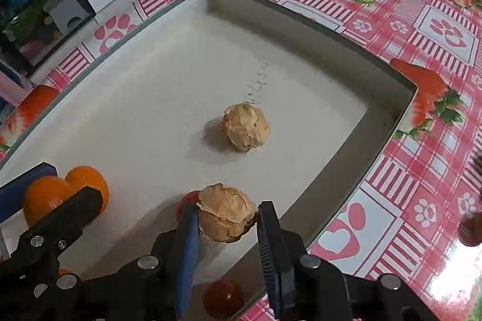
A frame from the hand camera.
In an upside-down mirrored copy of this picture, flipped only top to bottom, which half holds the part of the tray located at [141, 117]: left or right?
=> left
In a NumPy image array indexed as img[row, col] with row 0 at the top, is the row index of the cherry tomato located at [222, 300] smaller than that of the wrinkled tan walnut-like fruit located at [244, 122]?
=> no
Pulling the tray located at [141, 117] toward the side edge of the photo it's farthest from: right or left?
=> right
